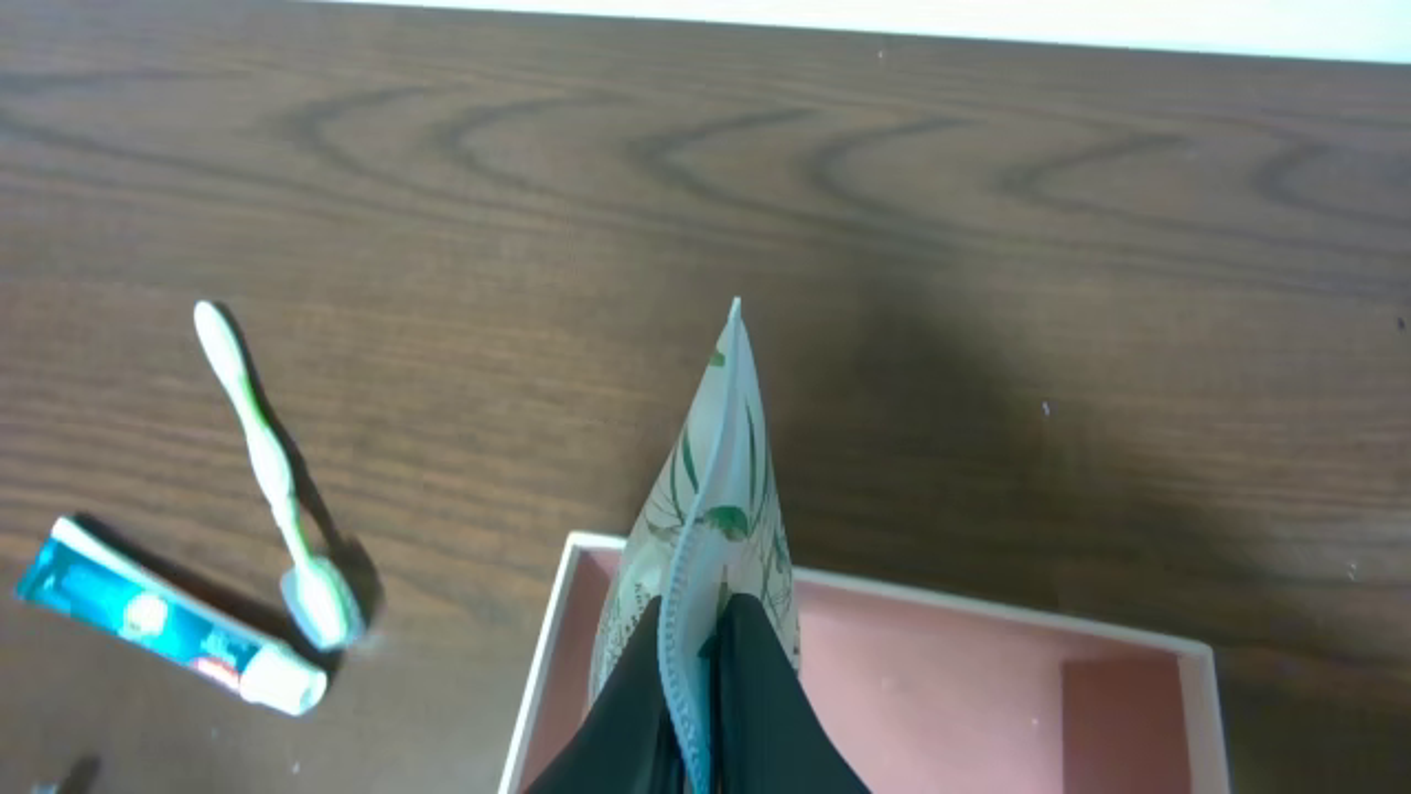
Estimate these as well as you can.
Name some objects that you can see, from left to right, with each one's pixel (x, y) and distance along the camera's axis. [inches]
1. blue toothpaste tube: [73, 574], 11.5 in
2. green white brush: [316, 594], 10.9 in
3. pink box: [920, 691], 11.1 in

